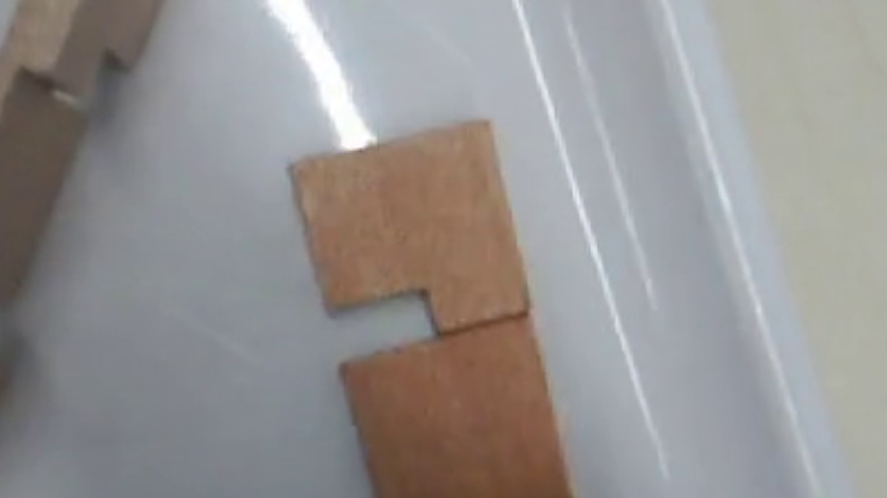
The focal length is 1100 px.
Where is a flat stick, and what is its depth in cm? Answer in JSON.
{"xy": [456, 420], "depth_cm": 14.1}
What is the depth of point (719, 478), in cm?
14.8
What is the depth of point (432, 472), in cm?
14.2
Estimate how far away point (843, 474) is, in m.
0.150
